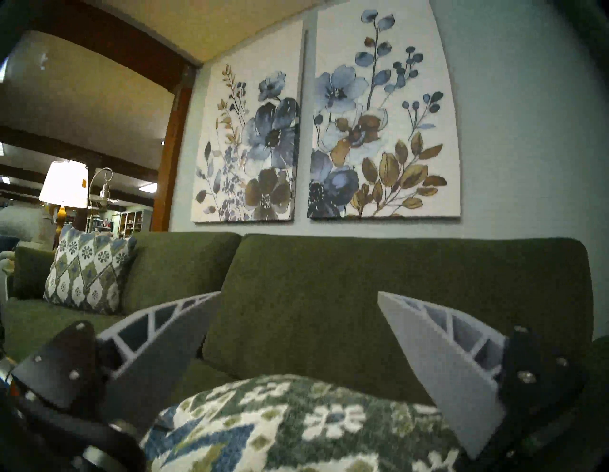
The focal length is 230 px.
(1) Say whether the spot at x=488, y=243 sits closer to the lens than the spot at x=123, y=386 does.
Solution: no
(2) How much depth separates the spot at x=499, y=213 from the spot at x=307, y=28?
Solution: 51 centimetres
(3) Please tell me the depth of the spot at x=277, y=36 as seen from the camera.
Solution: 130 centimetres
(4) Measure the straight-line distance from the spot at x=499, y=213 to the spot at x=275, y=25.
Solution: 174 centimetres
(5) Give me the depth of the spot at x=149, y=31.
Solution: 139 centimetres
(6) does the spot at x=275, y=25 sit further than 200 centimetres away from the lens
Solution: no
